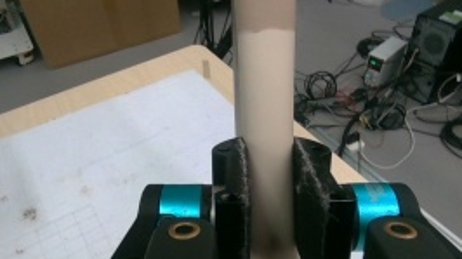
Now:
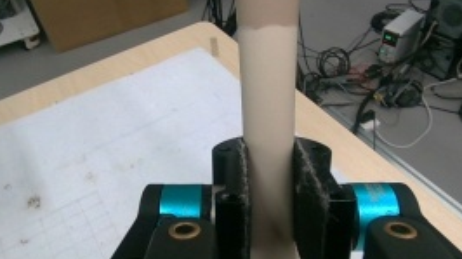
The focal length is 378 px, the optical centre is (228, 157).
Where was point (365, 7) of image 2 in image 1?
[352, 33]
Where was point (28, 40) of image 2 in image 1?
[22, 56]
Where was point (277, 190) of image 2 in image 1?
moved
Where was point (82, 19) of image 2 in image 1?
[76, 38]
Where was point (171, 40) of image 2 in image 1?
[165, 62]
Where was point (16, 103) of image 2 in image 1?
[13, 118]
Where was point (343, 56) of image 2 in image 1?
[329, 79]
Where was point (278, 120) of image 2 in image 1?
moved
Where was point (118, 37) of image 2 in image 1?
[112, 55]
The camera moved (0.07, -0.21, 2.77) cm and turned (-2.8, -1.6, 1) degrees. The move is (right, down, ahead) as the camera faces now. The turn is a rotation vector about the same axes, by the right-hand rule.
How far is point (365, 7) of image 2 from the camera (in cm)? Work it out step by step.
Same point in image 1: (352, 33)
Lens distortion: small
Corrected for the turn = (352, 33) rotated by (2.8, 1.6, -1) degrees = (364, 9)
Disparity in y = 9 - 7 = 2 px, too small to triangulate
Estimated depth ≈ 200.8 cm
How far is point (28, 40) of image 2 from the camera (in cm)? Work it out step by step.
Same point in image 1: (22, 56)
Lens distortion: small
Corrected for the turn = (22, 56) rotated by (2.8, 1.6, -1) degrees = (31, 41)
Disparity in x = 31 - 28 = 3 px, too small to triangulate
Estimated depth ≈ 190.8 cm
